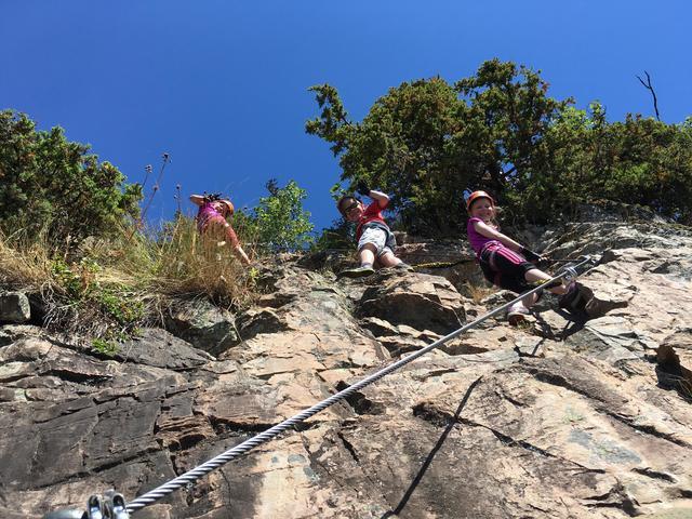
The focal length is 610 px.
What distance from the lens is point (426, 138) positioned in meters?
11.7

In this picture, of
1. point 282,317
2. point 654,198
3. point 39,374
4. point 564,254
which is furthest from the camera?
point 654,198

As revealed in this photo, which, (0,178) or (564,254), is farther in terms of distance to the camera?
(564,254)

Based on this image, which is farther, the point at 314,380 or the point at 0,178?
the point at 0,178

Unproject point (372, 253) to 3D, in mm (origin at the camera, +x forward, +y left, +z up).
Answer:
(7637, -329, 74)

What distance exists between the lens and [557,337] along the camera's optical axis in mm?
5457

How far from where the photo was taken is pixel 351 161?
37.7ft

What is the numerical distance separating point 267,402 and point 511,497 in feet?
5.33

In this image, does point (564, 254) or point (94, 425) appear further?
point (564, 254)

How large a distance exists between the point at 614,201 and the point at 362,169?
444 cm

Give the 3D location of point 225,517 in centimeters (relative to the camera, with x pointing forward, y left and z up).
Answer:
(295, 58, -124)

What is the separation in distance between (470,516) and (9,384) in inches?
124

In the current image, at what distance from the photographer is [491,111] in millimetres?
11406

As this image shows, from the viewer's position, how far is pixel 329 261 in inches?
349

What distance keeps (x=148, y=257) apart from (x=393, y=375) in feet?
9.93

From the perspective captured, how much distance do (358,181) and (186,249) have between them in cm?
558

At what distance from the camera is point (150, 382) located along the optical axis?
13.9ft

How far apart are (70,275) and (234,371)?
1.83 m

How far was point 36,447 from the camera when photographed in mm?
3525

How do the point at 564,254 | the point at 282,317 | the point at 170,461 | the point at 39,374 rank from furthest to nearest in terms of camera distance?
the point at 564,254 → the point at 282,317 → the point at 39,374 → the point at 170,461

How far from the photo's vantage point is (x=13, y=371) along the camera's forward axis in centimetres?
430

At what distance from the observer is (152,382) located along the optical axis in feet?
13.9

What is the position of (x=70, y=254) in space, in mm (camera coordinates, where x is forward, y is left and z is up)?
(6387, 2859, 51)
